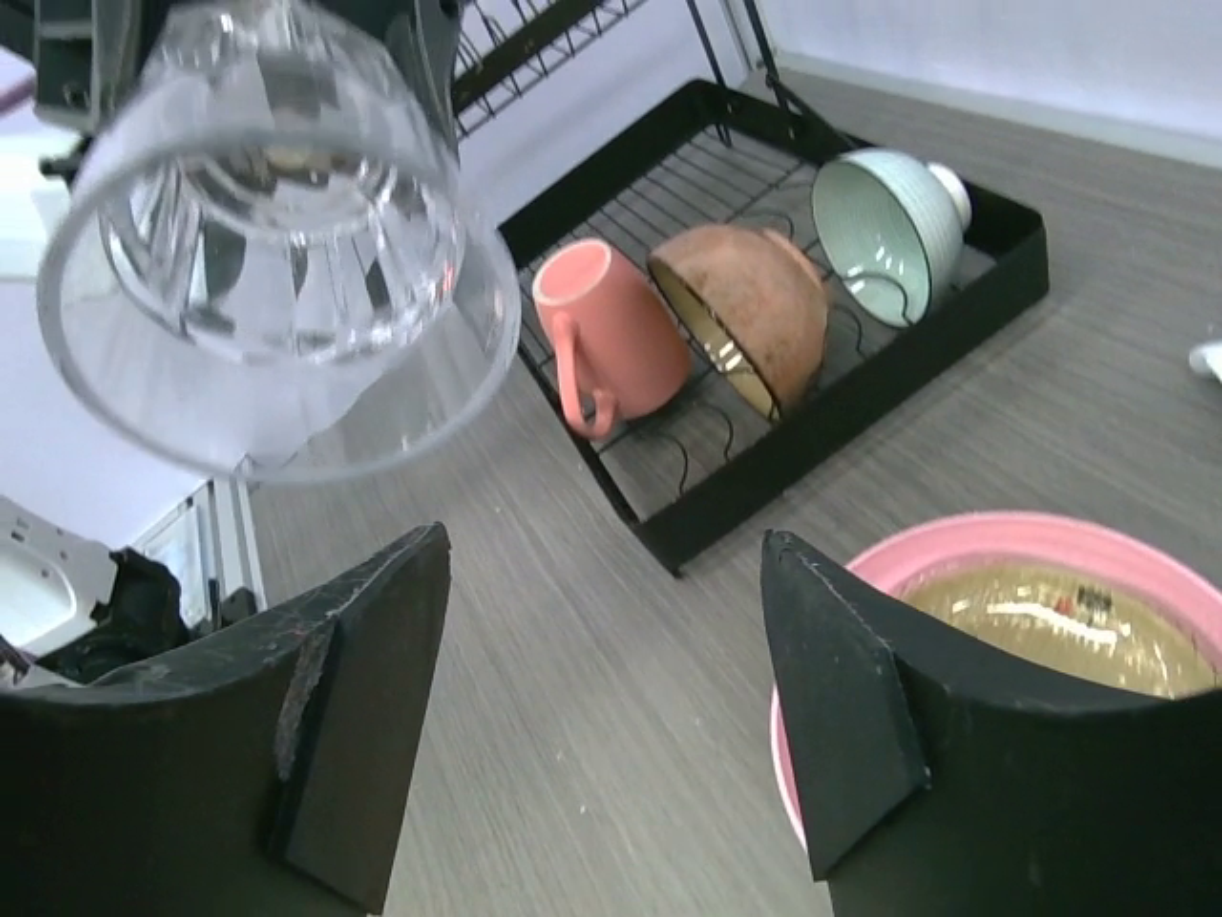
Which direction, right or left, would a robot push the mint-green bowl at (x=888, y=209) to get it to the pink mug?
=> left
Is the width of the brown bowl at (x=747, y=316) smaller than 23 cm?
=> Yes
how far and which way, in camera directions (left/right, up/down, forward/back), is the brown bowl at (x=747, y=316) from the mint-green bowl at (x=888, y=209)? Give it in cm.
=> left 9.4; down 7.4; back 5.3
